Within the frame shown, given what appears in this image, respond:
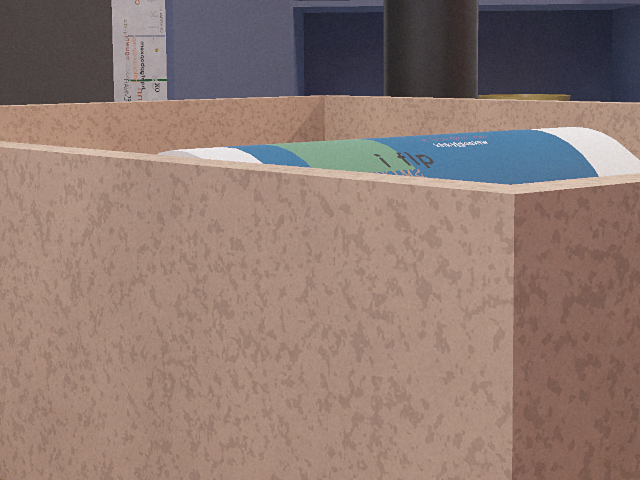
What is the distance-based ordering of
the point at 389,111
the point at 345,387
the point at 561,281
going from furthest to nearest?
the point at 389,111
the point at 345,387
the point at 561,281

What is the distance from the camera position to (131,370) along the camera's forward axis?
27.6 centimetres

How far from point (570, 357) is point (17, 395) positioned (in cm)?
15.0

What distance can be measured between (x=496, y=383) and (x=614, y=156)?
23.8 centimetres

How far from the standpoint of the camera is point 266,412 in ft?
0.80

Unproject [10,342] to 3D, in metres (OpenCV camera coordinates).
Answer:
(-0.068, 0.022, 0.315)

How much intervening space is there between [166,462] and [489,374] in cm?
8.9

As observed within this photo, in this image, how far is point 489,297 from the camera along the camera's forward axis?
20.1 centimetres

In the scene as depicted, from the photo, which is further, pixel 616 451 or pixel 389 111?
pixel 389 111

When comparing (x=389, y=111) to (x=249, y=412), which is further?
(x=389, y=111)

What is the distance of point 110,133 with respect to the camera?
0.60 meters

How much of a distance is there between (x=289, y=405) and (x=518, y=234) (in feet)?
0.20

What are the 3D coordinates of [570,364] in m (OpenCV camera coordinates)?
(0.036, 0.018, 0.206)

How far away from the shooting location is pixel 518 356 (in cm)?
19.9

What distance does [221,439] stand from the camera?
255 millimetres

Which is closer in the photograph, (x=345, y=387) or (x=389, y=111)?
(x=345, y=387)

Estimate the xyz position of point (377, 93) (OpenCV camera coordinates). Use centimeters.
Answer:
(10.2, -26.0, 255.0)

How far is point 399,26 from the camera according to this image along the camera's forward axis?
2.296 ft

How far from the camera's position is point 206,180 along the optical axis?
0.25 m

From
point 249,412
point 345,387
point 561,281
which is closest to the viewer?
point 561,281

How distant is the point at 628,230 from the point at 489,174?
0.585ft

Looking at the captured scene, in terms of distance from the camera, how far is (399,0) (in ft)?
2.29

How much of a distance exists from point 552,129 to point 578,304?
0.775ft
